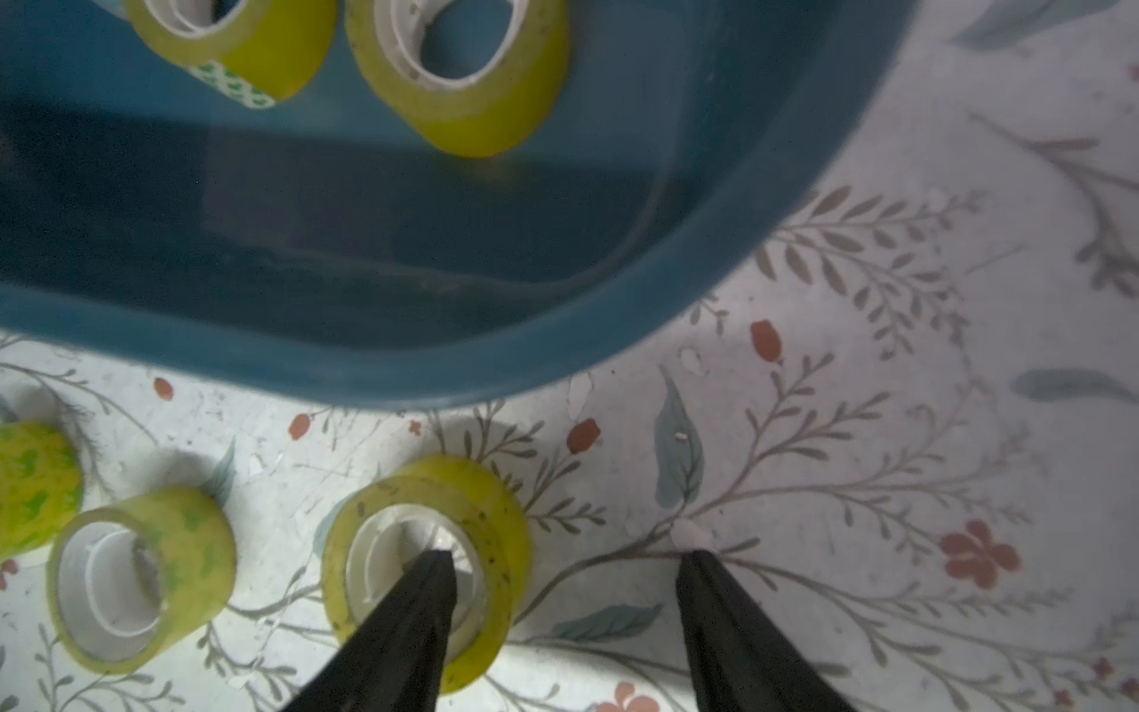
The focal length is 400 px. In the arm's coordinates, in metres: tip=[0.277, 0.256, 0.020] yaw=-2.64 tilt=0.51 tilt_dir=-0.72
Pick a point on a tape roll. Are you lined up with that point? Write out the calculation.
Tape roll: pixel (132, 599)
Where the gripper would land: (572, 558)
Gap right in the image ~ -0.132 m
Gap up in the image ~ -0.020 m
Image right, in the arm's axes = (cos(yaw), sin(yaw)) = (cos(-2.64), sin(-2.64)) = (-0.877, -0.481)
Image up, in the arm's axes = (-sin(yaw), cos(yaw)) = (0.481, -0.877)
Move = gap right * image right + gap up * image up = -0.132 * (-0.877, -0.481) + (-0.020) * (0.481, -0.877) = (0.106, 0.081) m
New position = tip + move = (0.277, 0.256) + (0.106, 0.081) = (0.383, 0.337) m
Length of the move = sqrt(0.106**2 + 0.081**2) = 0.133 m
Lined up (within 0.02 m)? 0.133 >= 0.02, so no
